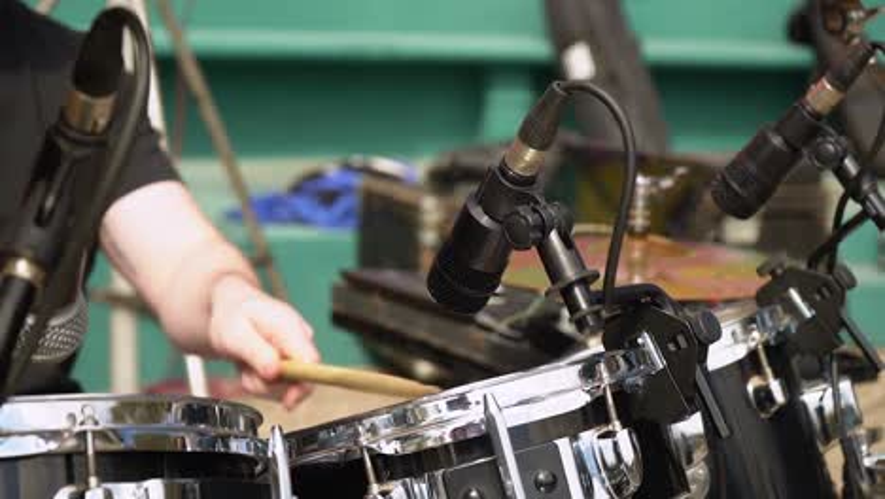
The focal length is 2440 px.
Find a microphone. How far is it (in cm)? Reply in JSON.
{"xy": [488, 214], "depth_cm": 188.2}
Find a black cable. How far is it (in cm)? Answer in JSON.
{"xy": [624, 186], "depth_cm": 187.9}
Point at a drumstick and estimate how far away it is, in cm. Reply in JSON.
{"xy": [354, 378], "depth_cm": 223.2}
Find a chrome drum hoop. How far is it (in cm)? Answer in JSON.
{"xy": [468, 407], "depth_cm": 187.1}
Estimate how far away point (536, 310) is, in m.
2.64
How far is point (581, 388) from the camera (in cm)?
189.7
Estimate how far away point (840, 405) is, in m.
2.16
